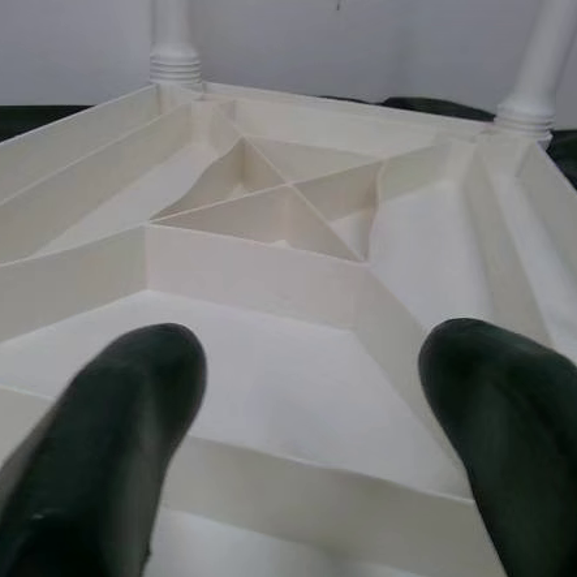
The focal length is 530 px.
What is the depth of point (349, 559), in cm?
12.7
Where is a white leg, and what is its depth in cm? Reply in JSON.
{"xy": [176, 61], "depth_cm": 46.7}
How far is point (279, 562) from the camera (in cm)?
12.6
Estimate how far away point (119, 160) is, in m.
0.323
